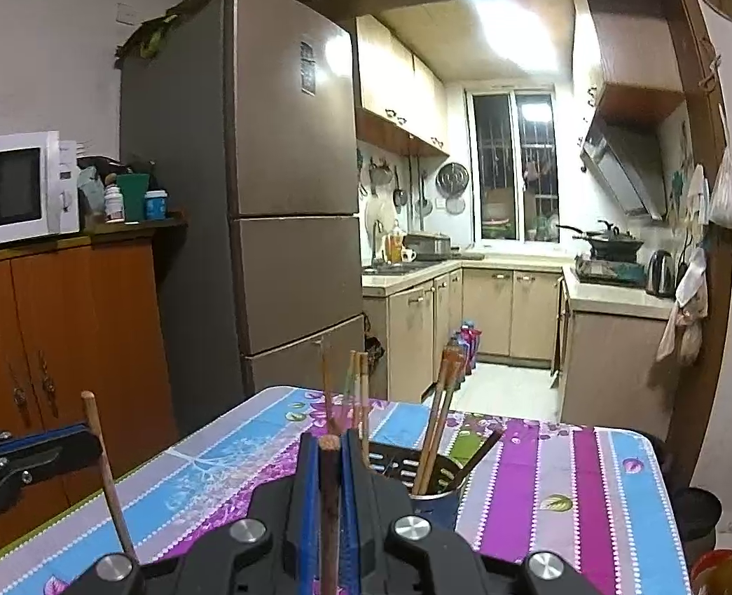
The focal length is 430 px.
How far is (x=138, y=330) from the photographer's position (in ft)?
3.33

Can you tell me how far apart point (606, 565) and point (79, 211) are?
1233 mm

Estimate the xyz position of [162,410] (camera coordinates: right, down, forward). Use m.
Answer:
(-0.575, 0.313, 1.094)

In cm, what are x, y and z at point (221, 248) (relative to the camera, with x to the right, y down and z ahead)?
(-36.3, -13.0, 104.8)

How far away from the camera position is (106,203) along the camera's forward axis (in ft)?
2.95

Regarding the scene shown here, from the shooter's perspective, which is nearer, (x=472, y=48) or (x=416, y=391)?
(x=416, y=391)

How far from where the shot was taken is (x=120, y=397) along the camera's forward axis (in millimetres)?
960

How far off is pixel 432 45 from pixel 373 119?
97.1 centimetres

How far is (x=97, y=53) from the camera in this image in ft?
3.64

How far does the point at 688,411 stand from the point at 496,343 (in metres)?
1.97

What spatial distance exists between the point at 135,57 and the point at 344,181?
87.1 cm

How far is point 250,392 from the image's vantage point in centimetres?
107.5

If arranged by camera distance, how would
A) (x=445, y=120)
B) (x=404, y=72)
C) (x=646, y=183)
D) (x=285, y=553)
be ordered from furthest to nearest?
(x=445, y=120), (x=404, y=72), (x=646, y=183), (x=285, y=553)

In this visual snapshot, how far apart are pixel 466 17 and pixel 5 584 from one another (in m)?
2.97

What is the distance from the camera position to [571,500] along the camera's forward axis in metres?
0.48

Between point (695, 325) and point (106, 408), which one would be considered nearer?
point (106, 408)

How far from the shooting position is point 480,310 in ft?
10.54

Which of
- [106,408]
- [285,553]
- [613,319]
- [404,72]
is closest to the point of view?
[285,553]

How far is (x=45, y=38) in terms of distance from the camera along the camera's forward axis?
905 millimetres

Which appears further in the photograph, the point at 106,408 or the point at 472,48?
the point at 472,48

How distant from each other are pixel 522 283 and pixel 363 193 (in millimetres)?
1320

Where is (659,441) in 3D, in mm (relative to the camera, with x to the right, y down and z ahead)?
(1195, 532, 1359)

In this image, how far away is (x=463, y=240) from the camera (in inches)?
141.79
